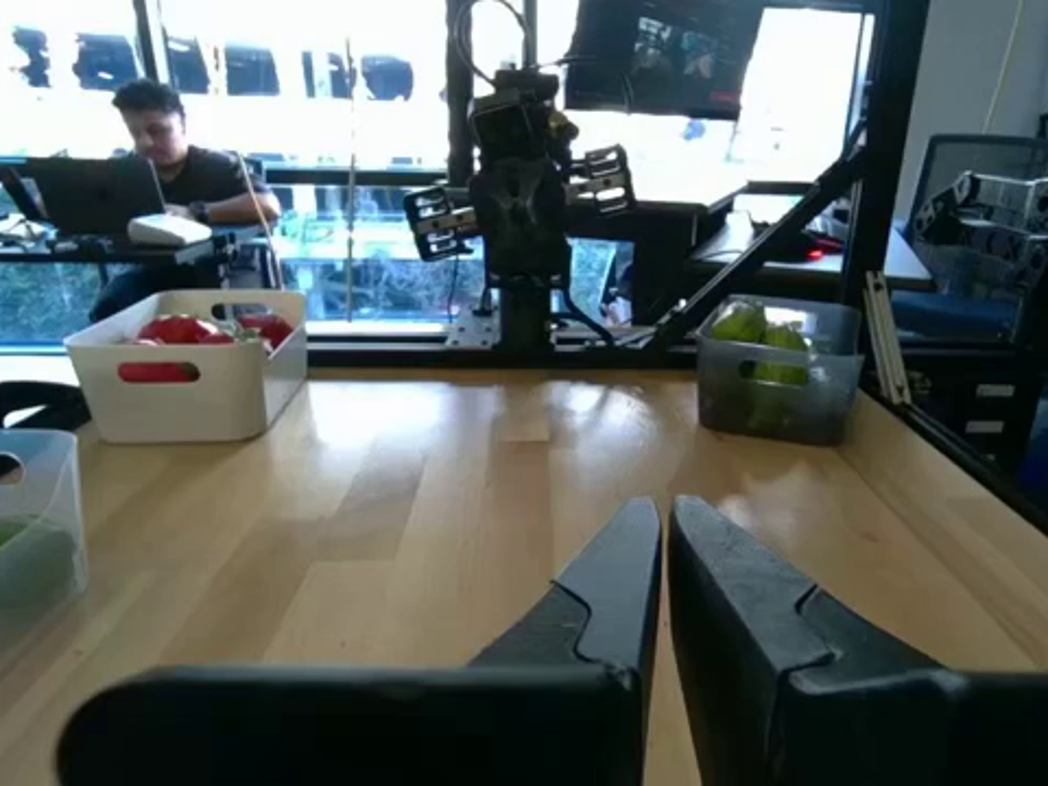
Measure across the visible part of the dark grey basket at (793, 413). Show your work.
Physical span ≈ 13.2 cm
Edge pixels: (698, 361), (859, 378)
Apparent span = √((859 − 698)² + (378 − 361)²) = 162 px
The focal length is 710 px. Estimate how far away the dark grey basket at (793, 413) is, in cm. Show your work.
Distance from the camera = focal length × physical span / apparent span = 710 × 13.2 / 162 = 57.9 cm
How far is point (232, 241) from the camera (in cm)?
244.9
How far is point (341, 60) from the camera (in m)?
3.210
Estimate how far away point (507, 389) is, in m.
0.706
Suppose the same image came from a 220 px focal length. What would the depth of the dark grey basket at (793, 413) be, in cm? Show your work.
Distance from the camera = focal length × physical span / apparent span = 220 × 13.2 / 162 = 17.9 cm
